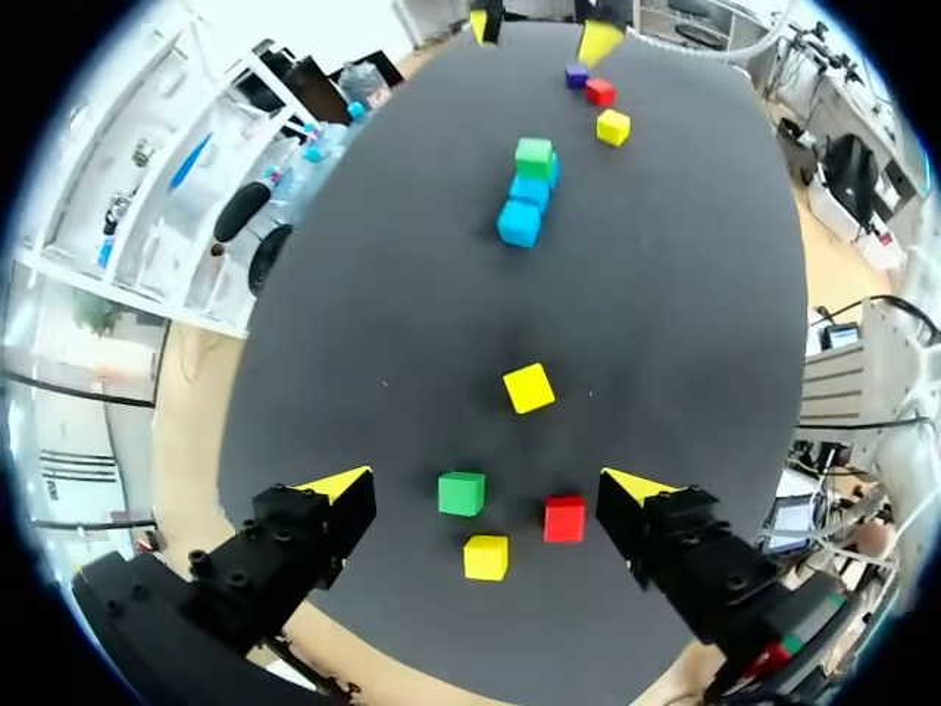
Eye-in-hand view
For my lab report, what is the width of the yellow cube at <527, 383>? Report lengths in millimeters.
It measures about 30 mm.
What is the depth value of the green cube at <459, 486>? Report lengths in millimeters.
The camera is 225 mm from the green cube at <459, 486>.
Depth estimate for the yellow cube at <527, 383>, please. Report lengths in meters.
The camera is 0.229 m from the yellow cube at <527, 383>.
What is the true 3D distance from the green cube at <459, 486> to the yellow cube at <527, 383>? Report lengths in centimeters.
Straight line: 9.5 cm.
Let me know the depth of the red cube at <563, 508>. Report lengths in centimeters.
Maybe 20.5 cm.
